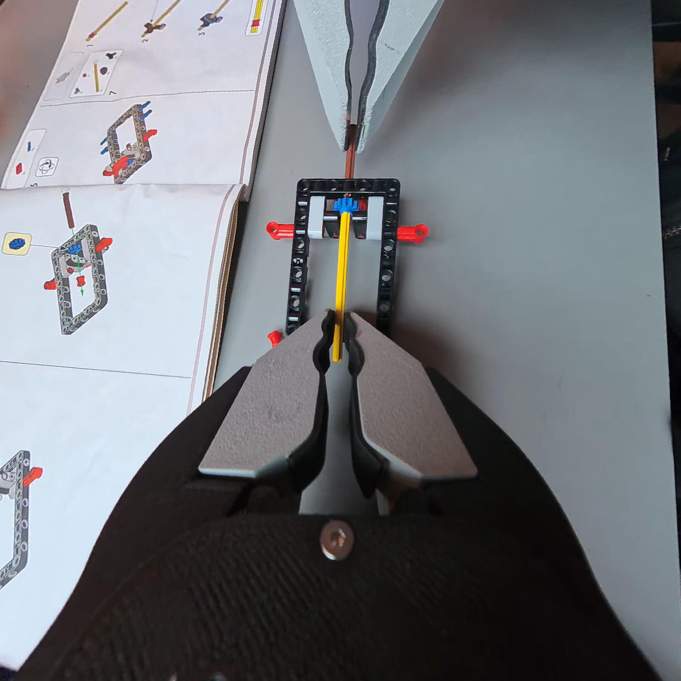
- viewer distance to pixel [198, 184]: 191mm
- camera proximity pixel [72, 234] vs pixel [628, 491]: pixel [628, 491]
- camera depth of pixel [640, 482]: 127mm
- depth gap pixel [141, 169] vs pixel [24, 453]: 45mm
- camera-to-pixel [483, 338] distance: 152mm
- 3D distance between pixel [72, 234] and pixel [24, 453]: 134mm
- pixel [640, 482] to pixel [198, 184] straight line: 290mm
